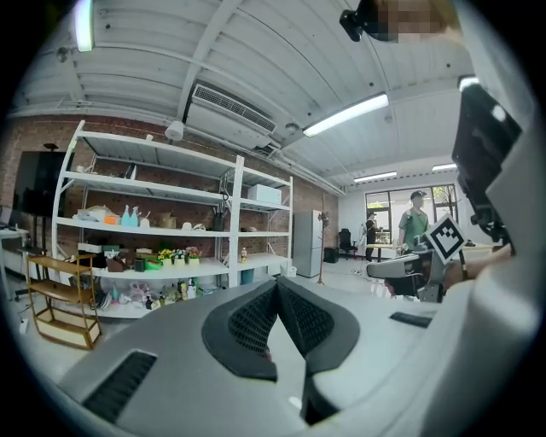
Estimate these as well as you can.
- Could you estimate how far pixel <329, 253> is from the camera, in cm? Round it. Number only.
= 392
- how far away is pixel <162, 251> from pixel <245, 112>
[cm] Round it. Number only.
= 206
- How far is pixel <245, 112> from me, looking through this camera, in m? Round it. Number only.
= 1.48
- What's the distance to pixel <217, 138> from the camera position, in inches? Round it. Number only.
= 71
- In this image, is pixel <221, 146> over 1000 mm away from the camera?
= Yep.
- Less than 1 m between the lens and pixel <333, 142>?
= Nope.
